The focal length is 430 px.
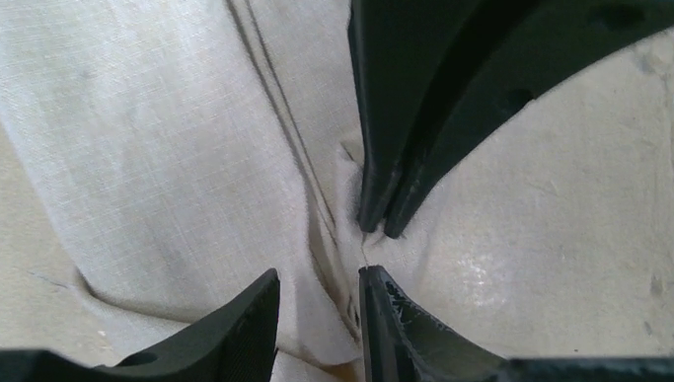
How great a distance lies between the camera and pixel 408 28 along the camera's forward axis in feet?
0.26

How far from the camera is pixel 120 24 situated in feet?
0.55

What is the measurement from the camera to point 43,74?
6.54 inches

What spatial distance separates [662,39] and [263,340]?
0.695 ft

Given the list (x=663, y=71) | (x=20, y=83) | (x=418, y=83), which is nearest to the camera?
(x=418, y=83)

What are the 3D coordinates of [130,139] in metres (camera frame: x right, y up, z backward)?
(-0.081, 0.020, -0.170)

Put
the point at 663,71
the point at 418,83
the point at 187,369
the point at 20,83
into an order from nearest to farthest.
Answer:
the point at 187,369, the point at 418,83, the point at 20,83, the point at 663,71

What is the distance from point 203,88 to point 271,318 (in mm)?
97

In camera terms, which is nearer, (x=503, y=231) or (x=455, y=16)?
(x=455, y=16)

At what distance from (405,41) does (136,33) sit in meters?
0.13

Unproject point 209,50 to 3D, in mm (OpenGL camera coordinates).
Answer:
(-50, 55, -170)

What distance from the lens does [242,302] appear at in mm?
111

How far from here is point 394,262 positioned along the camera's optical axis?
0.589 feet

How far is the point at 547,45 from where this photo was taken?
0.07 meters

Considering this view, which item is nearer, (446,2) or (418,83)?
(446,2)

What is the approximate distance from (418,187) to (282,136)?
2.72 inches

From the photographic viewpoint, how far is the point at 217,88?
171mm

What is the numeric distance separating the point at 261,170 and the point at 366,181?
0.167 feet

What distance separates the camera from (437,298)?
182 millimetres

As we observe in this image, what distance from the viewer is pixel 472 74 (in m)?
0.09

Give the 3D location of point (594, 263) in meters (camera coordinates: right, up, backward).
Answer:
(0.117, -0.033, -0.186)

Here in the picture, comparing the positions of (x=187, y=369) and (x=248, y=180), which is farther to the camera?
(x=248, y=180)

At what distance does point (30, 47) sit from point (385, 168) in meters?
0.15
